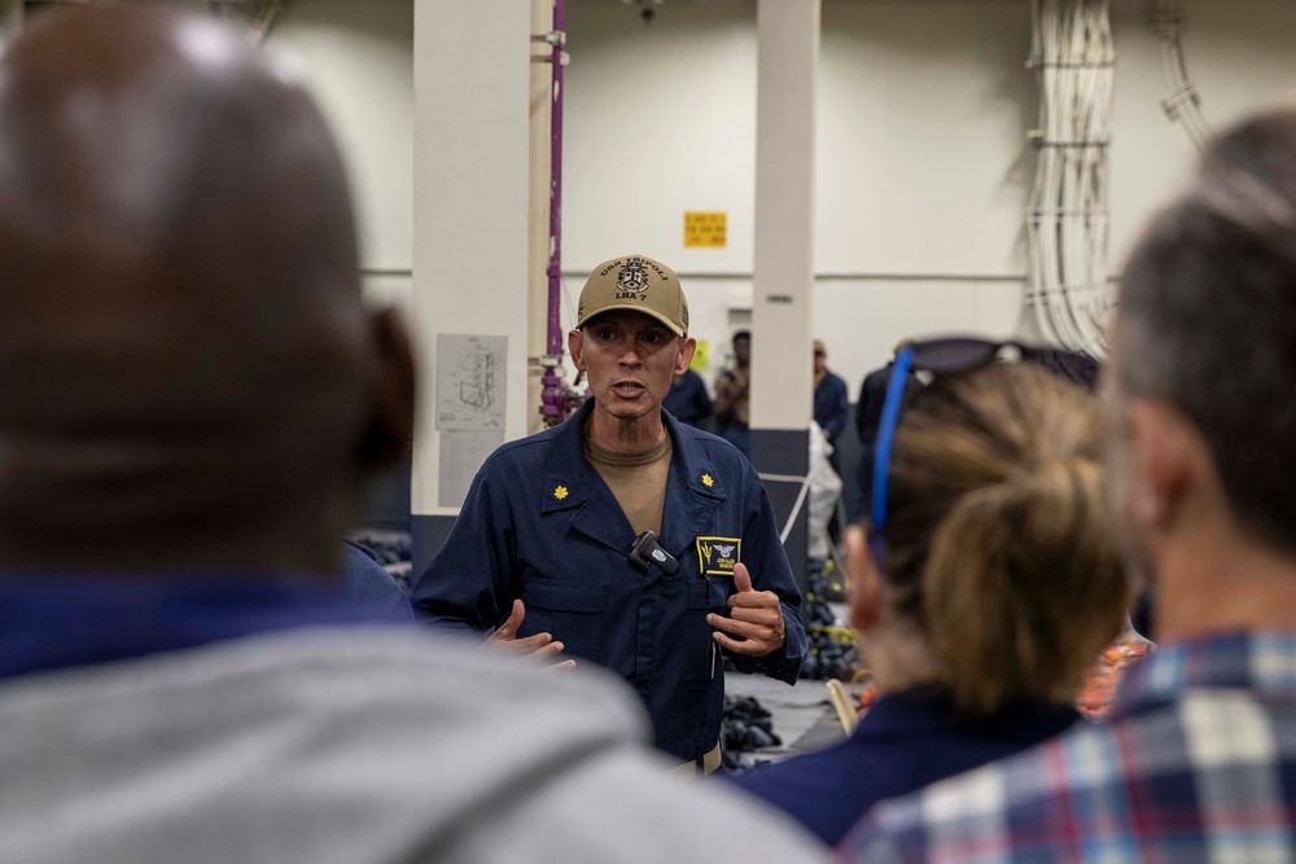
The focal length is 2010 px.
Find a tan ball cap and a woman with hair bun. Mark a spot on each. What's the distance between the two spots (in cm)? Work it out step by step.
Tan ball cap: at (635, 292), depth ≈ 272.9 cm
Woman with hair bun: at (968, 580), depth ≈ 150.2 cm
Difference across the image ≈ 39.6 cm
Depth difference = 272.9 − 150.2 = 122.7 cm
Straight-line distance = √(difference across the image² + depth difference²) = √(39.6² + 122.7²) = 128.9 cm
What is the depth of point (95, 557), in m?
1.151
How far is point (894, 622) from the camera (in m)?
1.554
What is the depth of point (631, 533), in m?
2.649
